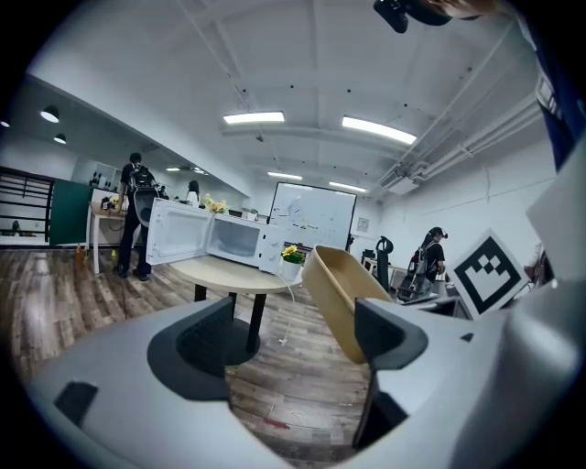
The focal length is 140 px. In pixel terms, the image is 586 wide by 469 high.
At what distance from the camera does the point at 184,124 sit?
2.092 meters

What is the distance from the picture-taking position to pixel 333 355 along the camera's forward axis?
3.168ft

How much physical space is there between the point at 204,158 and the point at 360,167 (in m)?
4.574

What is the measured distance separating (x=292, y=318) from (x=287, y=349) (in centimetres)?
49.9

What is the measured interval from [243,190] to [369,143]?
174.40 inches

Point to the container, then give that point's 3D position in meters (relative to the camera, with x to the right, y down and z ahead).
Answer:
(341,298), at (0.047, 0.065, 0.128)

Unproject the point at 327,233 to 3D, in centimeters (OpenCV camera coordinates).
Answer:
(45.6, -1.2, 190.0)

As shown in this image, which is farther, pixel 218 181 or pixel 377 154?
pixel 218 181

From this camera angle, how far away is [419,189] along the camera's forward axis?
10.042 ft

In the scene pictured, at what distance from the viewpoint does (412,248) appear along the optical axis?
3.052 metres

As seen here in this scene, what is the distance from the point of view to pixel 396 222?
157.73 inches

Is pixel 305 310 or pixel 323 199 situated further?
pixel 323 199

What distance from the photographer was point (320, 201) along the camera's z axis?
6.375 feet

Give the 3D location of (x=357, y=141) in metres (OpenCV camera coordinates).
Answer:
(1.490, -2.200, 2.760)

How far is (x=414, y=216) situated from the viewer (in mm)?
3198

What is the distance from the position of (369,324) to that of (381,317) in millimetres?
13

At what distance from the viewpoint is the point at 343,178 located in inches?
181.45

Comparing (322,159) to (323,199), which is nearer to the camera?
(323,199)
